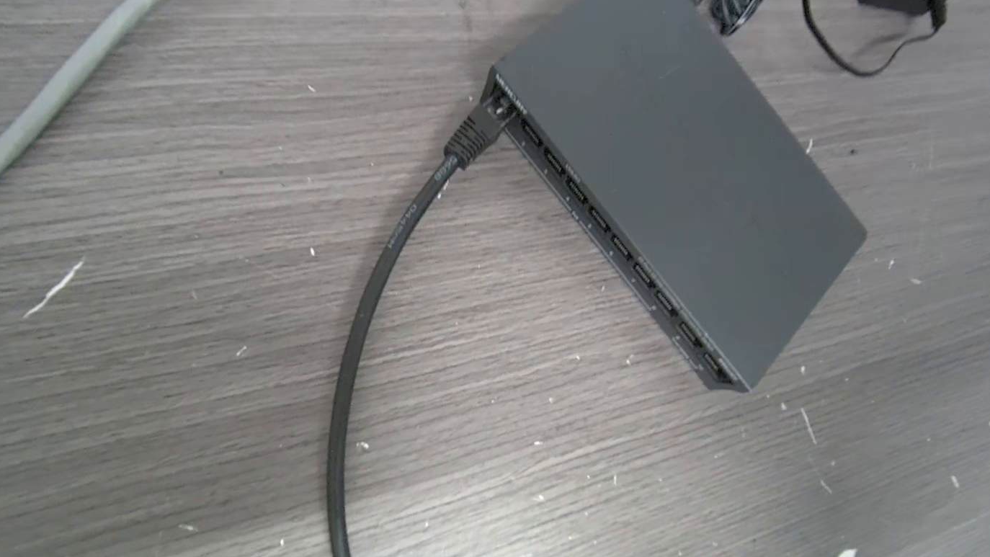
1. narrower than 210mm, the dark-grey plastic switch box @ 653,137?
yes
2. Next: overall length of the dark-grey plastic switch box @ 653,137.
157mm
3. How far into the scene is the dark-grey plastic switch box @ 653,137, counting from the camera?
200mm
